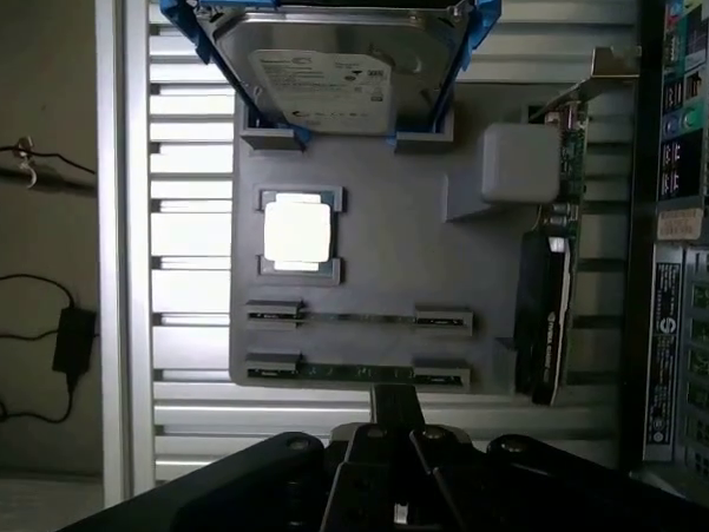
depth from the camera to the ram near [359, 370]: 314 millimeters
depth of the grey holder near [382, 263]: 310 millimeters
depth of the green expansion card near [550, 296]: 235 millimeters
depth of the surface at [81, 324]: 1216 millimeters
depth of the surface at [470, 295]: 308 millimeters
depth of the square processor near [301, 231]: 297 millimeters
